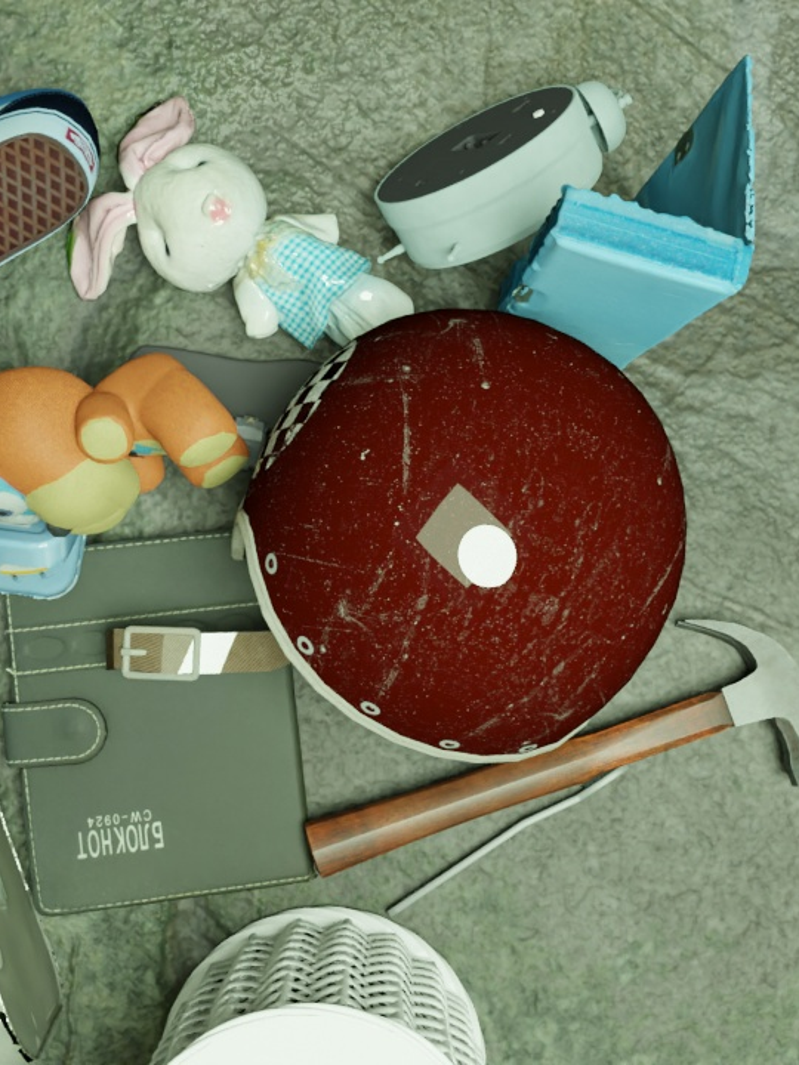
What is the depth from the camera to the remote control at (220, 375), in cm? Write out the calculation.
Opposite edges: (132, 356), (314, 372)
Actual span across the line of sight ≈ 10.7 cm
Apparent span = √((314 - 132)² + (372 - 356)²) = 183 px
Focal length ≈ 1360 px
Depth = focal length × actual span / apparent span = 1360 × 10.7 / 183 = 79.5 cm
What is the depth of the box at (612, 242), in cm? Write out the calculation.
Opposite edges: (501, 310), (753, 124)
Actual span across the line of sight ≈ 16.0 cm
Apparent span = √((753 - 501)² + (310 - 124)²) = 313 px
Depth = focal length × actual span / apparent span = 1360 × 16.0 / 313 = 69.5 cm
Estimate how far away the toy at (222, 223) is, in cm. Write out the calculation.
Opposite edges: (138, 118), (399, 317)
Actual span across the line of sight ≈ 18.1 cm
Apparent span = √((399 - 138)² + (317 - 118)²) = 328 px
Depth = focal length × actual span / apparent span = 1360 × 18.1 / 328 = 75.0 cm
